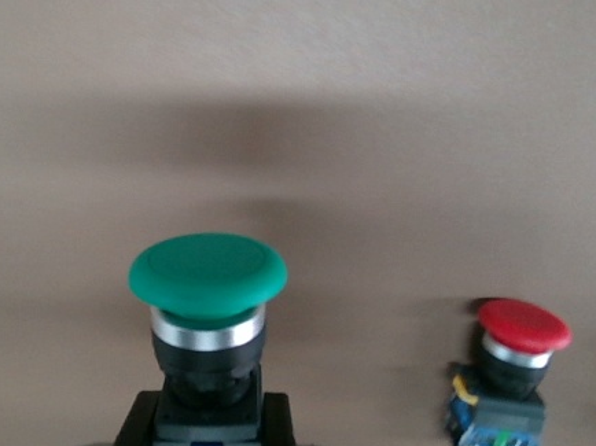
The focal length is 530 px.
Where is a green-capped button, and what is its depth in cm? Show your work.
Location: (202, 275)
Endpoints: (129, 276), (286, 276)
Apparent size = 286 - 129 = 157 px
Physical size ≈ 4.1 cm
Depth = focal length · physical size / apparent size = 530 · 4.1 / 157 = 13.8 cm
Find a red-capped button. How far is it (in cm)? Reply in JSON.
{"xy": [523, 327], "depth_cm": 23.5}
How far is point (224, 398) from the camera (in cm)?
14.0
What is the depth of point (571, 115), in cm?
23.1
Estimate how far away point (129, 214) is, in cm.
25.3
